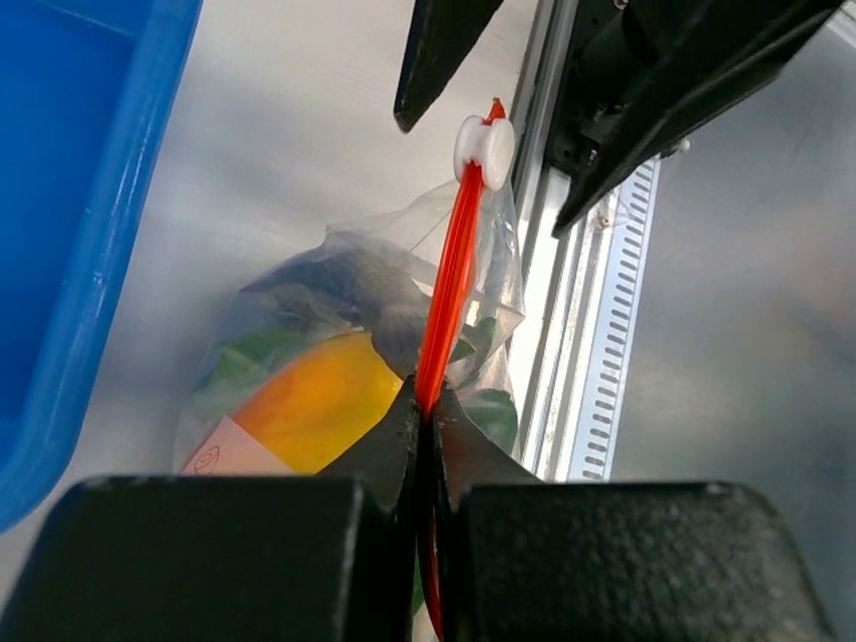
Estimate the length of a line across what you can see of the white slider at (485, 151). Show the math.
Real size: about 1.4 cm
Edges: (454, 144), (512, 158)
Apparent size = sqrt((512 - 454)^2 + (158 - 144)^2) = 60 px
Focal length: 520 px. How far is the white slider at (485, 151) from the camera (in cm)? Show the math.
Depth = focal length * real size / apparent size = 520 * 1.4 / 60 = 12.1 cm
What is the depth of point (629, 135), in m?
0.132
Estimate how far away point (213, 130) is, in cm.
33.0
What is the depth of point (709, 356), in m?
0.466
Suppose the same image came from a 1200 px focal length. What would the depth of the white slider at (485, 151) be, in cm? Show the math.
Depth = focal length * real size / apparent size = 1200 * 1.4 / 60 = 28.0 cm
